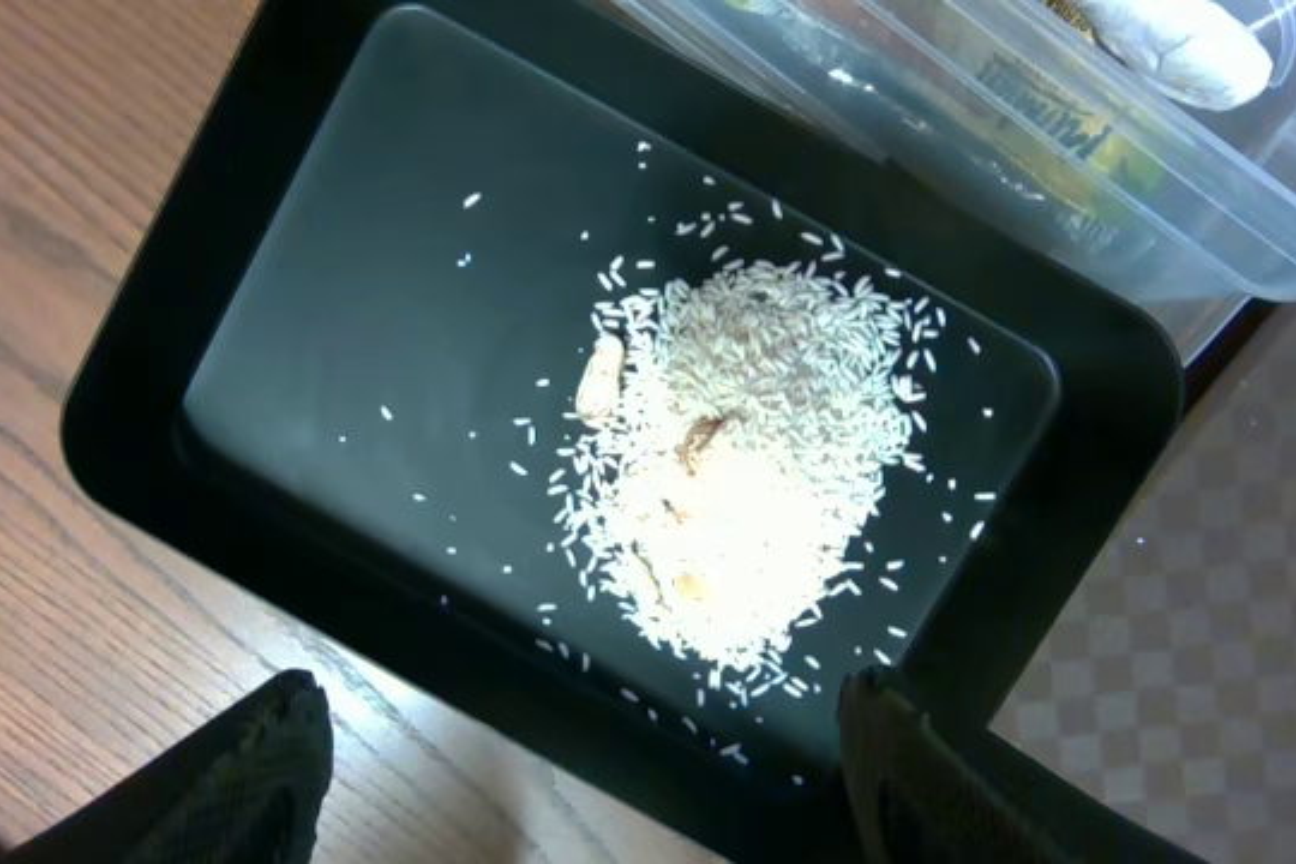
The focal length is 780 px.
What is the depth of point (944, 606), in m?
0.248
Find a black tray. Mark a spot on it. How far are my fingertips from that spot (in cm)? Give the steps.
Where the fingertips would meet: pixel (569, 709), depth ~ 9.5 cm
Black tray: pixel (270, 478), depth ~ 25.8 cm
Forward = object depth - fingertip depth = 25.8 - 9.5 = 16.3 cm
Right of the fingertips ~ -10.1 cm
Down from the fingertips ~ -1.9 cm
Total distance = sqrt(forward**2 + right**2 + down**2) = sqrt(16.3**2 + (-10.1)**2 + (-1.9)**2) = 19.3 cm
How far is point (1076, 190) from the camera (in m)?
0.196
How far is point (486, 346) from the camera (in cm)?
25.1
